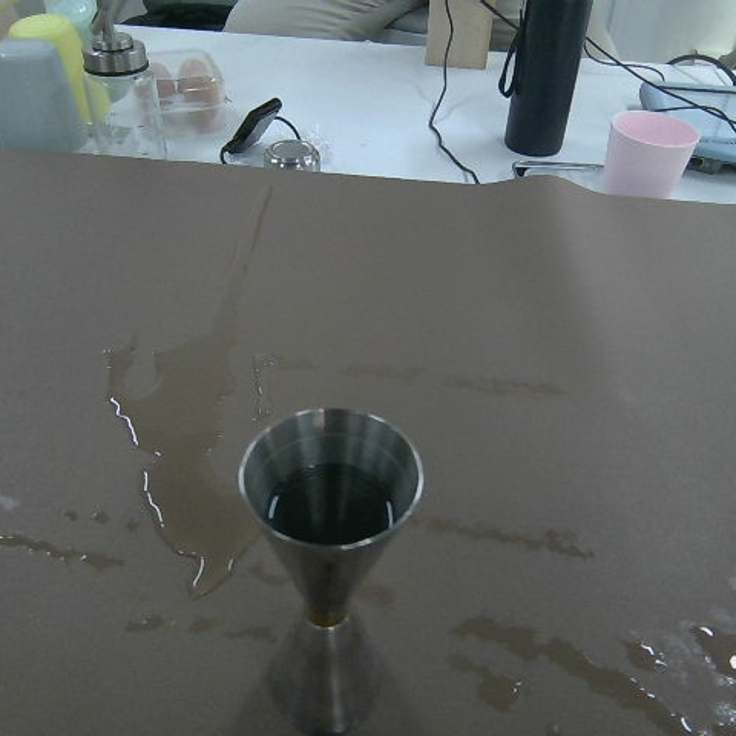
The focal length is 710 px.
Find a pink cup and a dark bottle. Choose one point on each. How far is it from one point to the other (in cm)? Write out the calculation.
Pink cup: pixel (652, 144), depth ~ 59.6 cm
Dark bottle: pixel (549, 39), depth ~ 77.3 cm
Offset across the image ~ 17.7 cm
Depth offset = 77.3 - 59.6 = 17.7 cm
Distance = sqrt(offset across the image**2 + depth offset**2) = sqrt(17.7**2 + 17.7**2) = 25.0 cm
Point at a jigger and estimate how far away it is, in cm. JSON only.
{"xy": [331, 476], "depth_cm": 20.6}
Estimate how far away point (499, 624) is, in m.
0.28
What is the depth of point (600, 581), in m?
0.30
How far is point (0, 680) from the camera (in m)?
0.26
